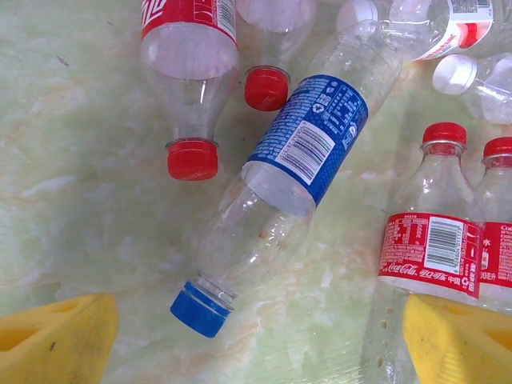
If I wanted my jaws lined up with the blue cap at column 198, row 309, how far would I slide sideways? 32 millimetres to the left
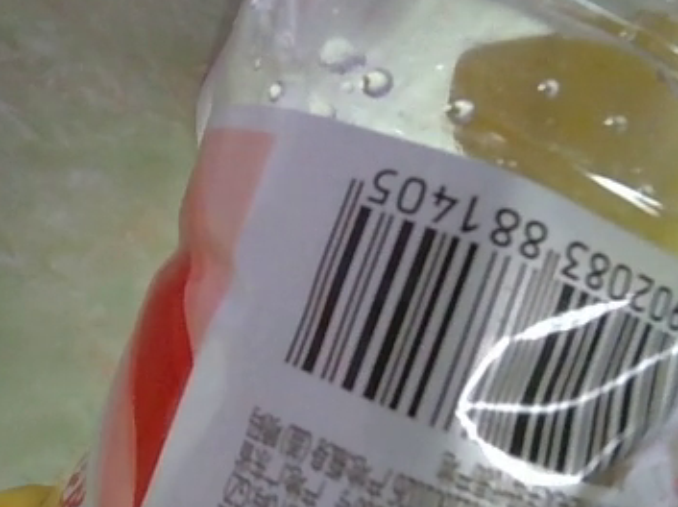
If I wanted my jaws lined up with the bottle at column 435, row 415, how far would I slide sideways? 11 millimetres to the right
